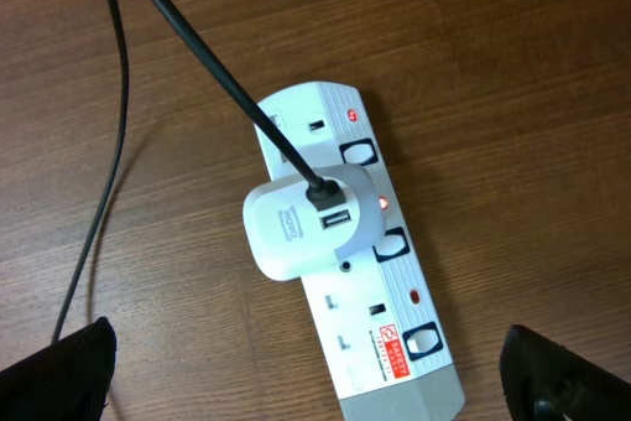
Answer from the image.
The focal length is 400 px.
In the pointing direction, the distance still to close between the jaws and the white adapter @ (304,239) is 96 mm.
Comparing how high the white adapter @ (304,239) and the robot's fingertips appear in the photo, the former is higher.
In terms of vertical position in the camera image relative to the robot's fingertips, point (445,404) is further down.
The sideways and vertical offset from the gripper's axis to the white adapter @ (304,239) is 2 mm to the left and 28 mm down.
